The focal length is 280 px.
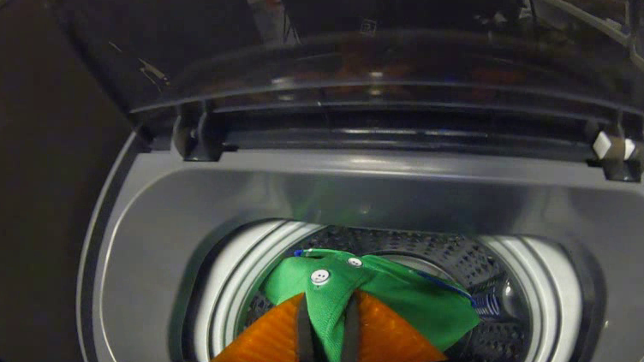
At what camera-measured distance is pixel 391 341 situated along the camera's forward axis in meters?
0.09

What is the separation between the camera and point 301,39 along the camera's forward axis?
139mm

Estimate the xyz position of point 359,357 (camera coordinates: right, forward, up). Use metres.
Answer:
(0.013, 0.081, -0.074)

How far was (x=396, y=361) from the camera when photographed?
75 millimetres

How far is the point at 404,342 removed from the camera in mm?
87

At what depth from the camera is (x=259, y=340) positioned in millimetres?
92

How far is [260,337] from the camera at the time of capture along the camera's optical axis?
9.4 centimetres

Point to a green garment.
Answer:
(402, 299)

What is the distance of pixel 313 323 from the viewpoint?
109 millimetres

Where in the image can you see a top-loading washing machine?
(158,252)

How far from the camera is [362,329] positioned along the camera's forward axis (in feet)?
0.33
